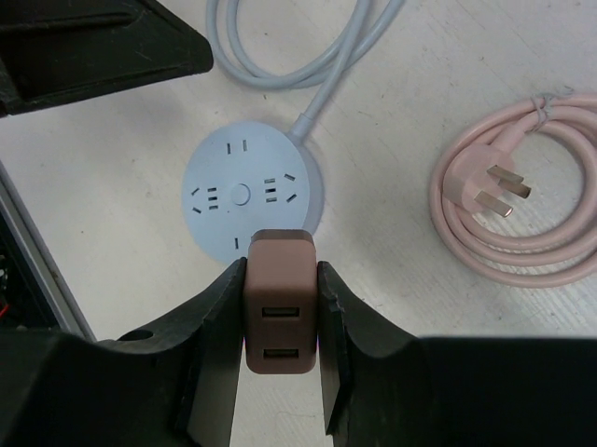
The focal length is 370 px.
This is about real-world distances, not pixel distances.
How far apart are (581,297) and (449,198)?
0.092 metres

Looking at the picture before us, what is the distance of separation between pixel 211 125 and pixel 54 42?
0.551 ft

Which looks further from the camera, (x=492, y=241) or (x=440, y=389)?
(x=492, y=241)

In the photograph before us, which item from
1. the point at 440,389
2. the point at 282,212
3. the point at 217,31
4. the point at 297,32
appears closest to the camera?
the point at 440,389

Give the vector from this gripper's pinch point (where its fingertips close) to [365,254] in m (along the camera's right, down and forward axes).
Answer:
(0.051, 0.001, 0.099)

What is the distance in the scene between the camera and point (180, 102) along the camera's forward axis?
0.991 ft

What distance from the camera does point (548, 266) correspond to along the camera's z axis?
0.209 m

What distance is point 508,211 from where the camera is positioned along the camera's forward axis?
0.609 ft

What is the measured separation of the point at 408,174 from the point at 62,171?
12.83 inches

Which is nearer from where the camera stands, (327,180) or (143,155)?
(327,180)

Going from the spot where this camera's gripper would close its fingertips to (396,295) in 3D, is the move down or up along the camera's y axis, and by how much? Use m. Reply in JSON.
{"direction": "down", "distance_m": 0.028}

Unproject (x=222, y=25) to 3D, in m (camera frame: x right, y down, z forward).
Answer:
(-0.060, -0.161, 0.286)

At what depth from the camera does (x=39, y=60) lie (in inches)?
4.87

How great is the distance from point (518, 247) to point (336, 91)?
153 mm

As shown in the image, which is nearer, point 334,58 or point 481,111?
point 481,111

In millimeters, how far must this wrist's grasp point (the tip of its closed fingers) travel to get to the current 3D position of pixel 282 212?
93

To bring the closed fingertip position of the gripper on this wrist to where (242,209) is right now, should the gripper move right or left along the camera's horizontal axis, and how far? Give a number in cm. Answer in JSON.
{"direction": "left", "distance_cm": 3.2}

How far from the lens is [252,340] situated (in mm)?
123

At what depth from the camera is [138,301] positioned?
1.054ft

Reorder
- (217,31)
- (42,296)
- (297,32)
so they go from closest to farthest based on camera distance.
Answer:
(297,32), (217,31), (42,296)

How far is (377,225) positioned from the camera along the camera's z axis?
24.5cm

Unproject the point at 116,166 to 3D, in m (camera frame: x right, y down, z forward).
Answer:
(-0.165, -0.057, 0.329)

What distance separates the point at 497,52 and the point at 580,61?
0.043 metres

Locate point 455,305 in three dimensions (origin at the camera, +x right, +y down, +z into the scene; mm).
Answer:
(98, 48, 228)

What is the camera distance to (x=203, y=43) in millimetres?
156

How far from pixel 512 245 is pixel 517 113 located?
74 mm

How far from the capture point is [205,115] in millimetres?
293
